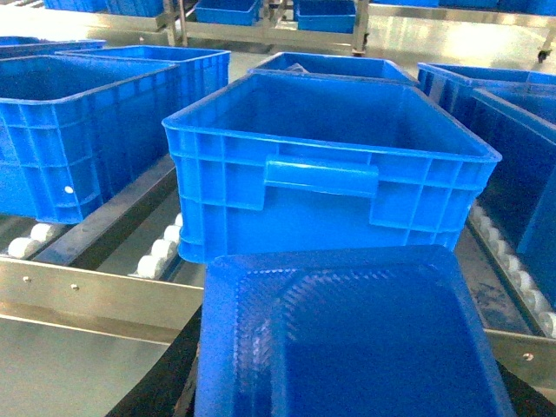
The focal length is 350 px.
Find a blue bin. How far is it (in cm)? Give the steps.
Pixel: (340, 167)
Opposite edges: (177, 171), (496, 153)
Apparent size = sqrt((496 - 177)^2 + (171 - 153)^2) = 320 px
True size: about 30.1 cm
Distance from the camera = focal length * true size / apparent size = 350 * 30.1 / 320 = 32.9 cm
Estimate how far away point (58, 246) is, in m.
0.39
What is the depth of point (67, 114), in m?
0.41
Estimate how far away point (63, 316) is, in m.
0.40
